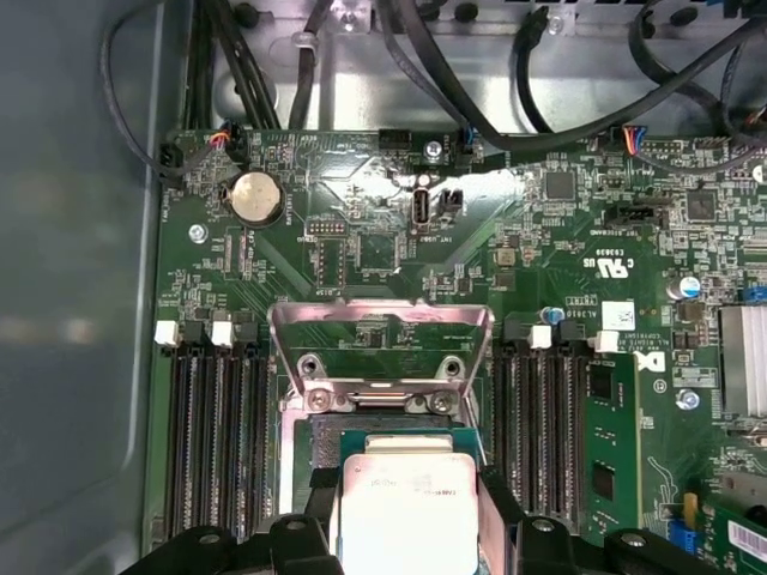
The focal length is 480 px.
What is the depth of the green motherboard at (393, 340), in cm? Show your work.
Real size ≈ 21.1 cm
Opposite edges: (177, 340), (720, 340)
Size in pixels = 720 - 177 = 543 px
Distance from the camera = focal length × real size / size in pixels = 480 × 21.1 / 543 = 18.7 cm
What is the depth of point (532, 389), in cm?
18.2
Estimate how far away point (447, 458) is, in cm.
14.7
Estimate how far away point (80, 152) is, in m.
0.146
